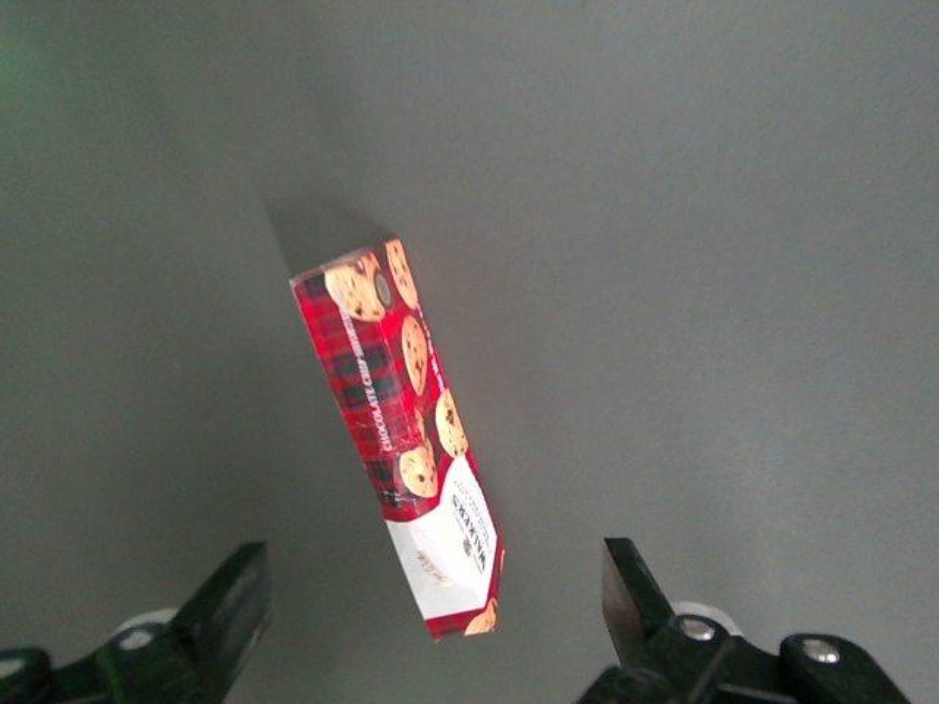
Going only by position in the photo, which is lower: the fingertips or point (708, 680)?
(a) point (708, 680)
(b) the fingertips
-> (a)
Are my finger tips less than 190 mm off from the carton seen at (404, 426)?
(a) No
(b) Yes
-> (b)
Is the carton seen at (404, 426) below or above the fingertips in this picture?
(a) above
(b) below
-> (a)
